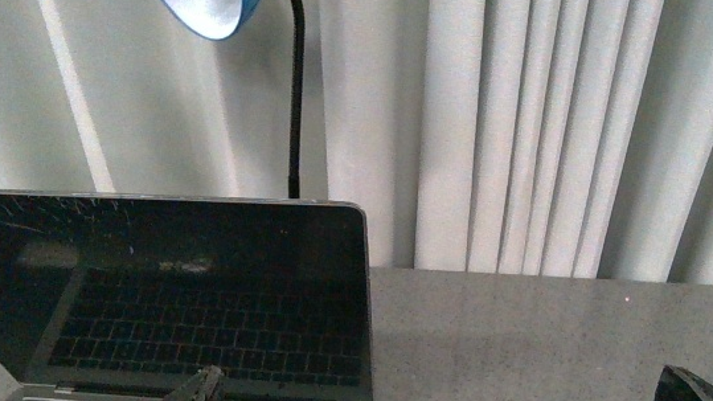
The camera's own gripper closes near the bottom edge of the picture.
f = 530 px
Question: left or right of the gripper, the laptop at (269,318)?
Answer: left

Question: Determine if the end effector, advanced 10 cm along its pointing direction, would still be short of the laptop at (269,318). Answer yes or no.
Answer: yes

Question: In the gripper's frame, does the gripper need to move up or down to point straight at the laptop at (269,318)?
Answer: down

